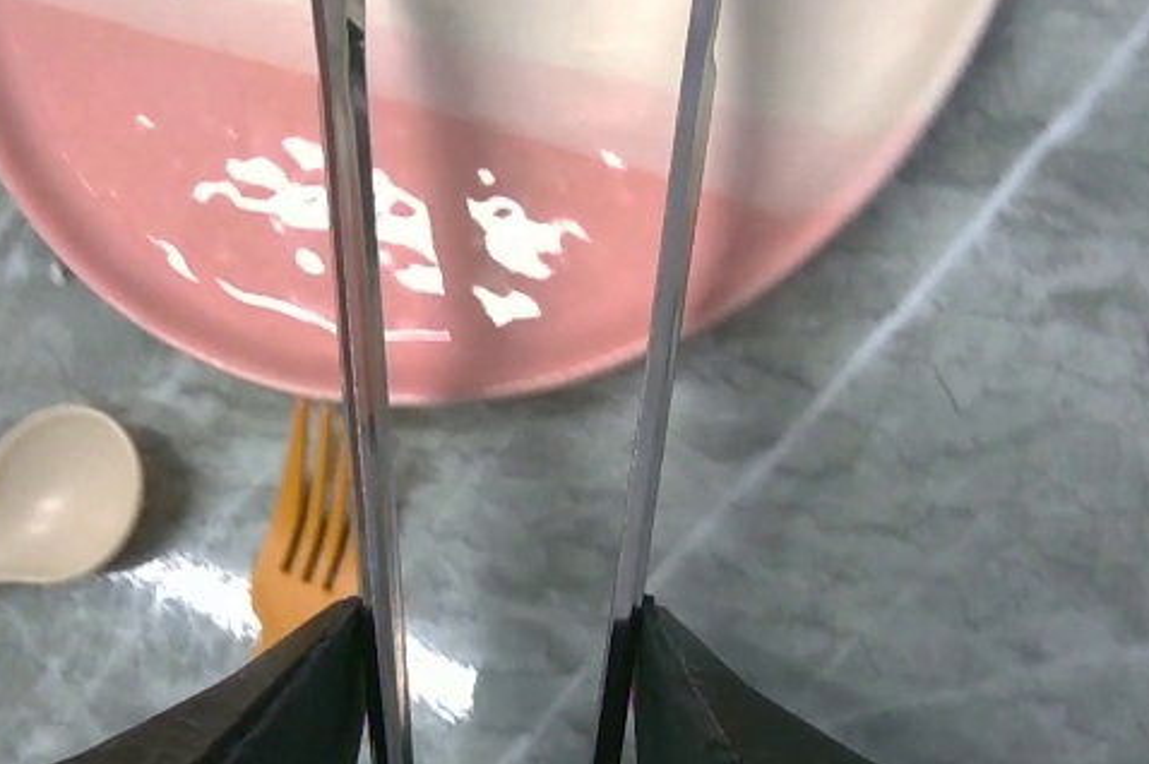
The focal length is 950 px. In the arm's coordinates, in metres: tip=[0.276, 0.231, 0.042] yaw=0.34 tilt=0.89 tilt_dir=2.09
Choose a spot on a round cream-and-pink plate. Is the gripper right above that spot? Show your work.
Round cream-and-pink plate: pixel (145, 116)
Going straight down, the gripper lands at: (543, 603)
Gap right in the image: about -0.078 m
Gap up in the image: about 0.098 m
Image right, in the arm's axes = (cos(yaw), sin(yaw)) = (cos(0.34), sin(0.34)) = (0.943, 0.333)
Image up, in the arm's axes = (-sin(yaw), cos(yaw)) = (-0.333, 0.943)
Move = gap right * image right + gap up * image up = -0.078 * (0.943, 0.333) + 0.098 * (-0.333, 0.943) = (-0.106, 0.066) m
New position = tip + move = (0.276, 0.231) + (-0.106, 0.066) = (0.170, 0.297) m
Length of the move = sqrt((-0.106)^2 + 0.066^2) = 0.125 m
Lined up (within 0.02 m)? 0.125 >= 0.02, so no
